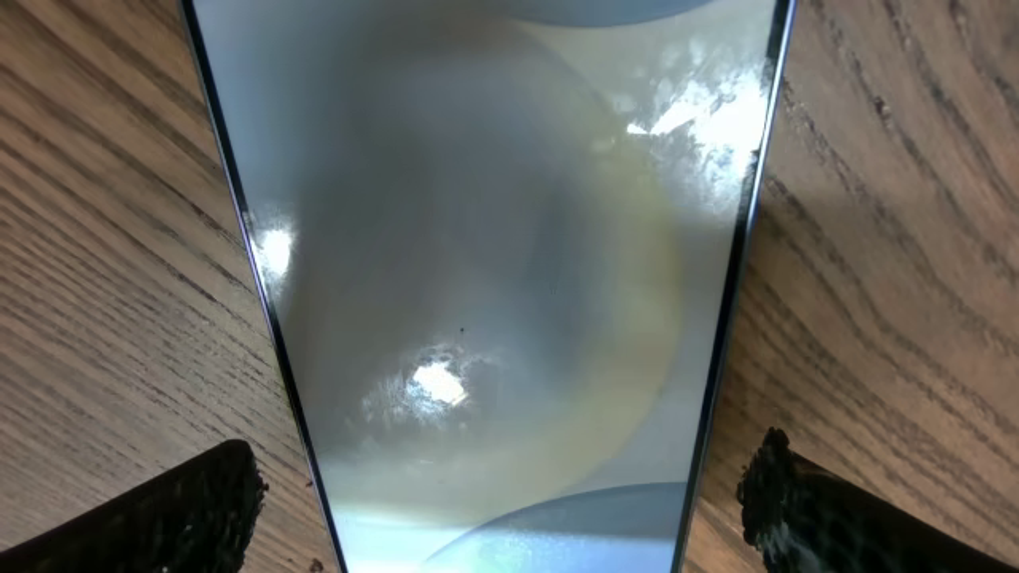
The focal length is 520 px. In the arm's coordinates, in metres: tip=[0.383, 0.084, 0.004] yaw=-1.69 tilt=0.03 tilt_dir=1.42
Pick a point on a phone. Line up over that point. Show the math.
Phone: pixel (494, 152)
Spot straight below the gripper: (506, 462)
Error right in the picture ≈ -0.002 m
Error up in the picture ≈ 0.057 m
Picture right, in the arm's axes = (cos(yaw), sin(yaw)) = (cos(-1.69), sin(-1.69)) = (-0.119, -0.993)
Picture up, in the arm's axes = (-sin(yaw), cos(yaw)) = (0.993, -0.119)
Move = error right × picture right + error up × picture up = -0.002 × (-0.119, -0.993) + 0.057 × (0.993, -0.119) = (0.057, -0.005) m
Target = tip + move = (0.383, 0.084) + (0.057, -0.005) = (0.440, 0.079) m
Length of the move = √(0.057² + (-0.005)²) = 0.057 m
Lined up already (within 0.02 m)? 0.057 ≥ 0.02, so no
